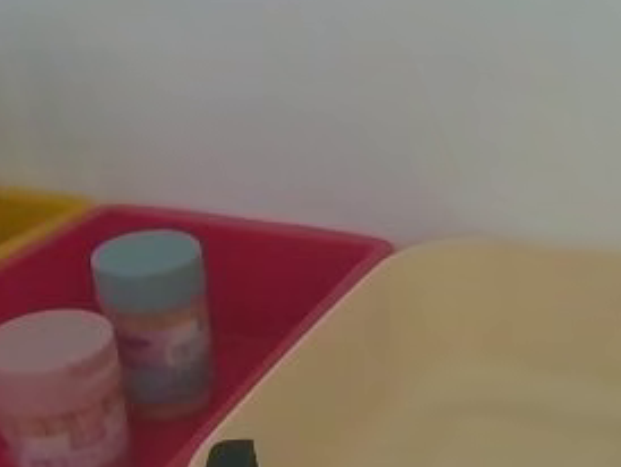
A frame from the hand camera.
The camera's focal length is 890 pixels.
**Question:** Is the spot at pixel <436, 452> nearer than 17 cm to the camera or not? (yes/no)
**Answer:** no

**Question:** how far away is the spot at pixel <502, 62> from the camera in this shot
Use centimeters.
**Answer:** I'd say 40.6 cm.

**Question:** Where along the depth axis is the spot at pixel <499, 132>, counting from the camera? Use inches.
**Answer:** Somewhere near 16.5 in.

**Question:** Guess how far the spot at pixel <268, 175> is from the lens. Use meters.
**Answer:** Estimated at 0.481 m.

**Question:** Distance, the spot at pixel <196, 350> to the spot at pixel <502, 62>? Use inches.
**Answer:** Approximately 7.6 in.

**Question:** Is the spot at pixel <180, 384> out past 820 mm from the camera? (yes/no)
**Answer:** no

